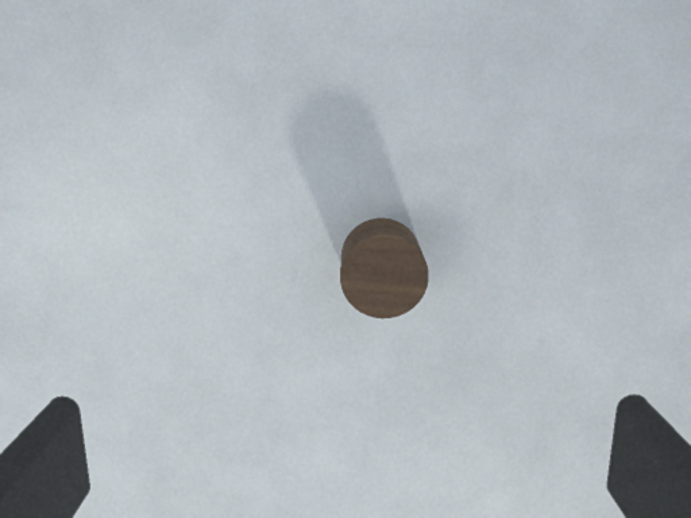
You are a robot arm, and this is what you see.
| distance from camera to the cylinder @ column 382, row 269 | 27.5 centimeters. |
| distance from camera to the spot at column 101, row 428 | 33.8 centimeters. |
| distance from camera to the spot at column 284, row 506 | 35.3 centimeters. |
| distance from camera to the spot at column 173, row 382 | 33.0 centimeters. |
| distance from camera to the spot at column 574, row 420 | 33.5 centimeters. |
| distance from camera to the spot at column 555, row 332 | 31.9 centimeters. |
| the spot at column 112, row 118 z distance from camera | 28.9 centimeters. |
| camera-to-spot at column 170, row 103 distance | 28.7 centimeters. |
